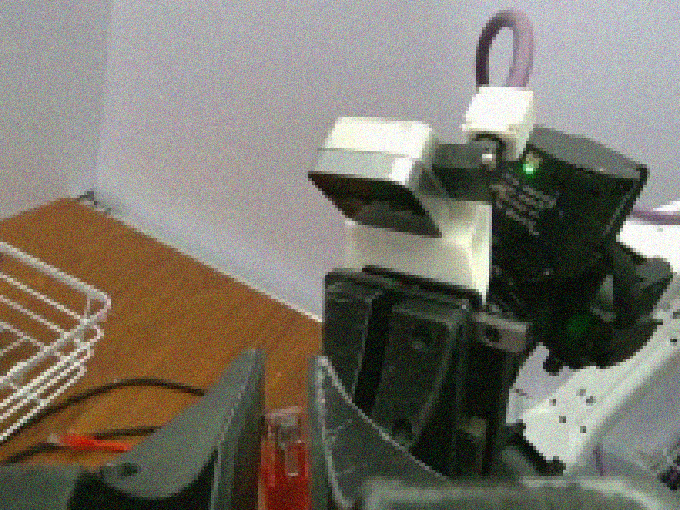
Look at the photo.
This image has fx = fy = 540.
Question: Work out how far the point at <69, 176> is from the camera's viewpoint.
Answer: Close to 89.5 cm.

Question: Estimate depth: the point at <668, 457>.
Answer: The point at <668, 457> sits about 75.3 cm away.

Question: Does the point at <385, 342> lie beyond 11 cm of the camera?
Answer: Yes

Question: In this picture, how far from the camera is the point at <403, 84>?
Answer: Maybe 72.7 cm.

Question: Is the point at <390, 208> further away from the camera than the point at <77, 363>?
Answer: No

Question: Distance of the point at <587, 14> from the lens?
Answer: Close to 63.1 cm.

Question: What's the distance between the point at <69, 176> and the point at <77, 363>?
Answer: Best guess: 44.9 cm.

